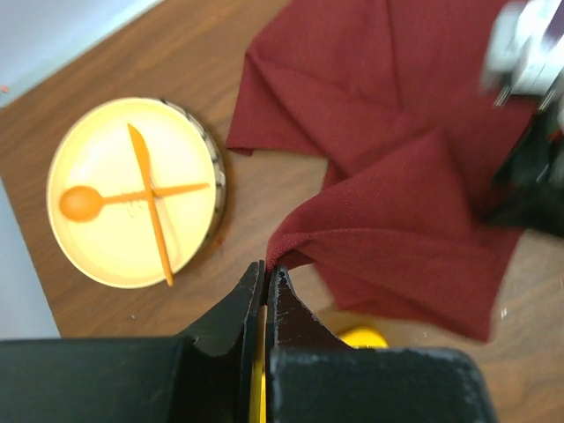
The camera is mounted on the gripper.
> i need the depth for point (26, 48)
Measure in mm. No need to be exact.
approximately 425 mm
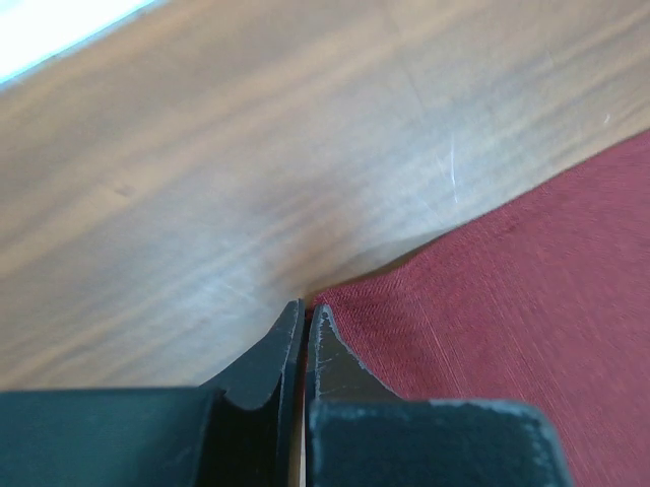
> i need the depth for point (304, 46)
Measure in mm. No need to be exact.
approximately 157 mm
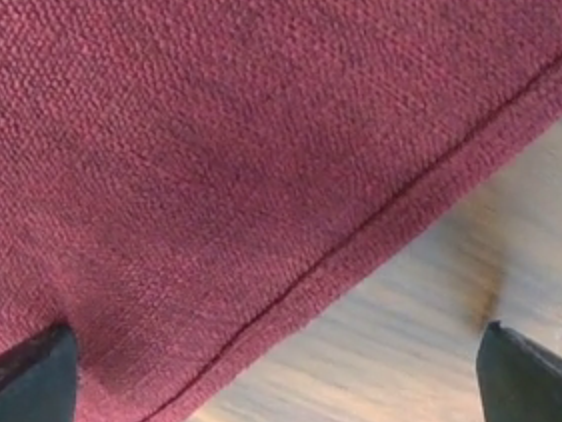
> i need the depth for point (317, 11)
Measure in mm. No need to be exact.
approximately 104 mm
